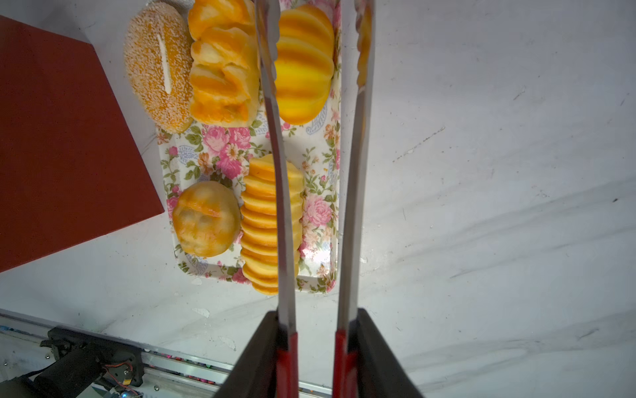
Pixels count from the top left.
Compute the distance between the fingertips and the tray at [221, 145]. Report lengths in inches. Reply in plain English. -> The tray at [221, 145] sits 8.9 inches from the gripper's fingertips.
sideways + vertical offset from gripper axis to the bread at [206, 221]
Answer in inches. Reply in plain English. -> To center the bread at [206, 221] on the tool axis, the gripper moves 4.6 inches to the left and 1.6 inches down.
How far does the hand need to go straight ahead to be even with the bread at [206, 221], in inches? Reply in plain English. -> To be level with the bread at [206, 221], the gripper must still advance 5.4 inches.
